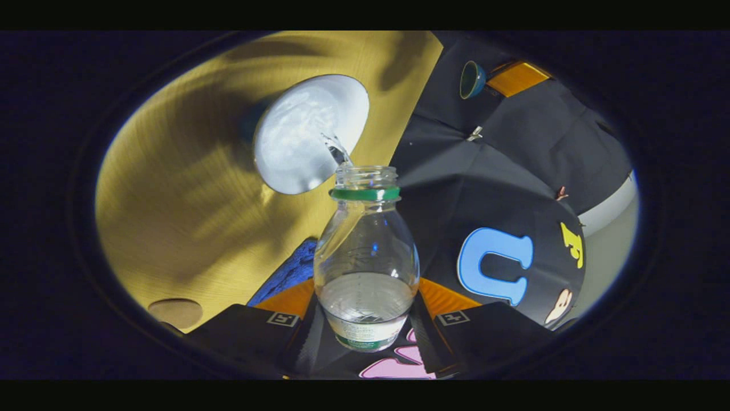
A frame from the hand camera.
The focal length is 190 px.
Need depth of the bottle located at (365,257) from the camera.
9.2cm
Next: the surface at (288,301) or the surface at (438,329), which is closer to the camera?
the surface at (438,329)
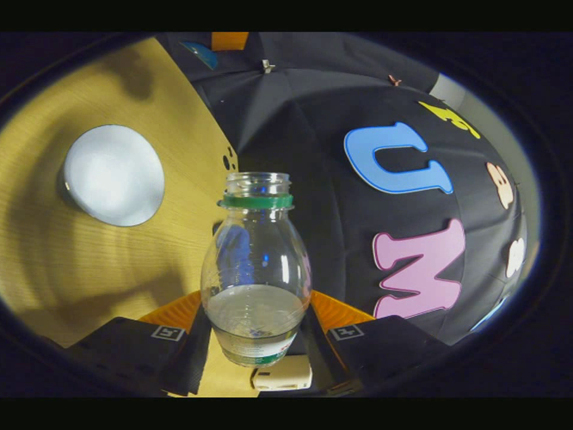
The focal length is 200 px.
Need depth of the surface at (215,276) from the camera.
8.8cm
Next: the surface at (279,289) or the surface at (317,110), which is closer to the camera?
the surface at (279,289)
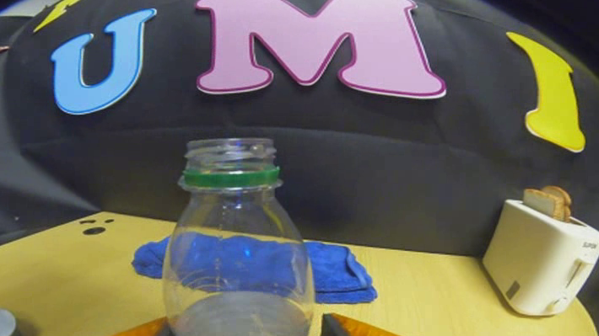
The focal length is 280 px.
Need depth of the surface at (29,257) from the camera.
31.4cm
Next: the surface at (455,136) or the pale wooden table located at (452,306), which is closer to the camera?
the pale wooden table located at (452,306)
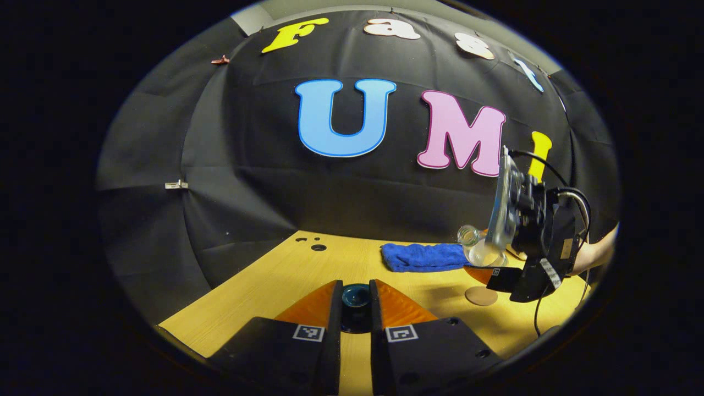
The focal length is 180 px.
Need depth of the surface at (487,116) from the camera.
42.0cm
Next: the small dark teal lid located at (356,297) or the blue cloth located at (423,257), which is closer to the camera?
the small dark teal lid
